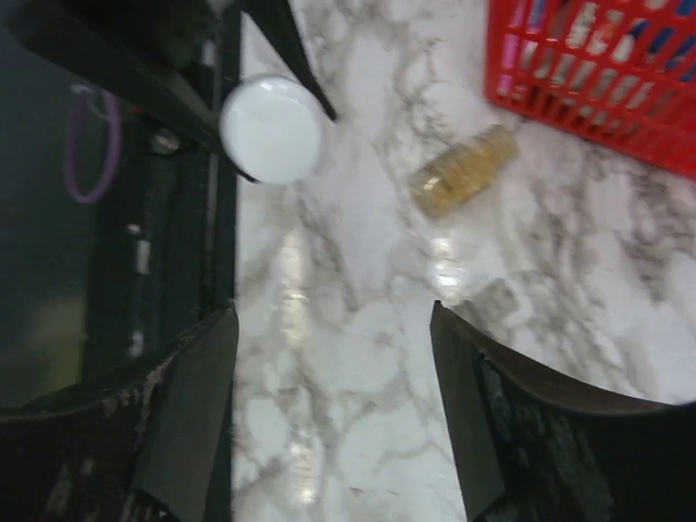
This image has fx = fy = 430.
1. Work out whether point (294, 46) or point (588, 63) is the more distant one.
Point (588, 63).
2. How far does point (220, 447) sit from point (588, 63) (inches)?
17.3in.
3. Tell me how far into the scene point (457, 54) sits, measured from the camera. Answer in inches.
17.7in.
